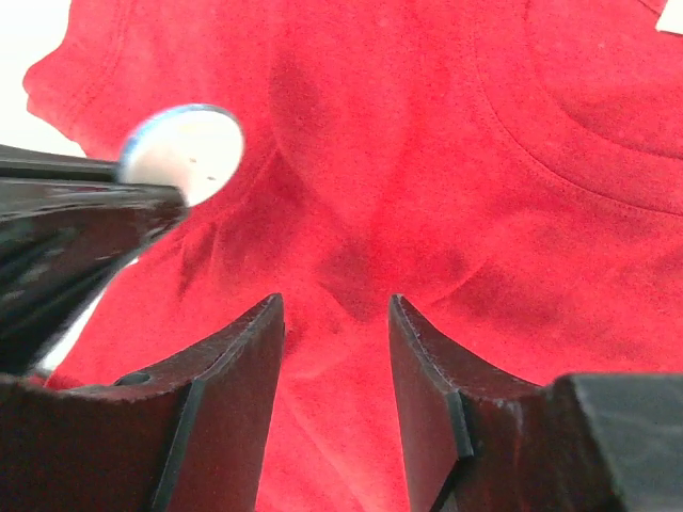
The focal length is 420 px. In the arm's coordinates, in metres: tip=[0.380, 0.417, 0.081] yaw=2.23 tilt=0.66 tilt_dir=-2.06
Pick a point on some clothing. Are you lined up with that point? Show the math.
Clothing: pixel (471, 157)
Spot straight below the gripper: (374, 261)
Offset right in the picture ≈ 0.041 m
Offset up in the picture ≈ 0.049 m
Picture right, in the arm's axes = (cos(yaw), sin(yaw)) = (cos(2.23), sin(2.23)) = (-0.612, 0.790)
Picture up, in the arm's axes = (-sin(yaw), cos(yaw)) = (-0.790, -0.612)
Move = offset right × picture right + offset up × picture up = 0.041 × (-0.612, 0.790) + 0.049 × (-0.790, -0.612) = (-0.064, 0.002) m
Target = tip + move = (0.380, 0.417) + (-0.064, 0.002) = (0.316, 0.419) m
Distance to move = √((-0.064)² + 0.002²) = 0.064 m
Lined up (within 0.02 m)? 0.064 ≥ 0.02, so no
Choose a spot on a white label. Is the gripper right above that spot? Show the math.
White label: pixel (665, 21)
Spot straight below the gripper: (374, 261)
Offset right in the picture ≈ 0.103 m
Offset up in the picture ≈ 0.096 m
Picture right, in the arm's axes = (cos(yaw), sin(yaw)) = (cos(2.23), sin(2.23)) = (-0.612, 0.790)
Picture up, in the arm's axes = (-sin(yaw), cos(yaw)) = (-0.790, -0.612)
Move = offset right × picture right + offset up × picture up = 0.103 × (-0.612, 0.790) + 0.096 × (-0.790, -0.612) = (-0.139, 0.023) m
Target = tip + move = (0.380, 0.417) + (-0.139, 0.023) = (0.241, 0.440) m
Distance to move = √((-0.139)² + 0.023²) = 0.141 m
Lined up (within 0.02 m)? 0.141 ≥ 0.02, so no
